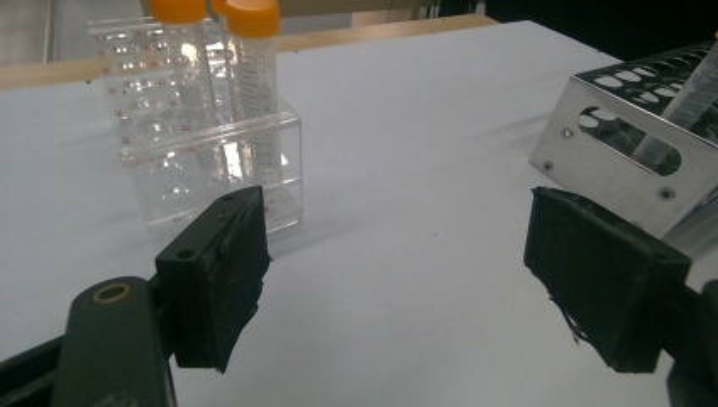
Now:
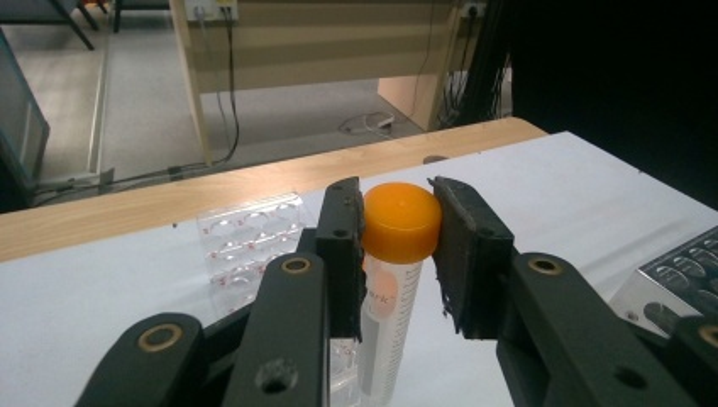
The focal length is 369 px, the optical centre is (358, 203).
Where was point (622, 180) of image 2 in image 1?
[579, 57]
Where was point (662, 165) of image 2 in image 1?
hidden
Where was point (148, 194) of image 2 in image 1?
[65, 66]
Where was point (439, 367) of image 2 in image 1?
[365, 188]
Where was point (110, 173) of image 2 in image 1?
hidden
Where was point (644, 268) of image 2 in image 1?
[580, 75]
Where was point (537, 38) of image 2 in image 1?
out of view
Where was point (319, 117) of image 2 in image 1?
hidden
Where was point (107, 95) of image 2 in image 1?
[57, 40]
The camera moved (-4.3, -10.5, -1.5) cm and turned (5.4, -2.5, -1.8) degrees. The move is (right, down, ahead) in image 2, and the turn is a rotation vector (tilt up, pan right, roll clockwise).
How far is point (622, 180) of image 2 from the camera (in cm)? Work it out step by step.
Match in image 1: (579, 57)
Lens distortion: small
Without the rotation = (579, 57) rotated by (-5.4, 2.5, 1.8) degrees = (598, 100)
Disparity in y = 100 - 180 = -80 px
Pixels from centre = 100 - 203 = -103 px
Depth = (focal length × move down - pixels from centre × move ahead) / disparity = (369 × (-10.5) - (-103) × (-1.5)) / (-80) = (-3874.5 - 154.5) / (-80) = -4029 / (-80) = 50.4 cm
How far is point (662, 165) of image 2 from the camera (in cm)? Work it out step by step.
Match in image 1: hidden, so can't triangulate
Estimated depth ≈ 98.9 cm
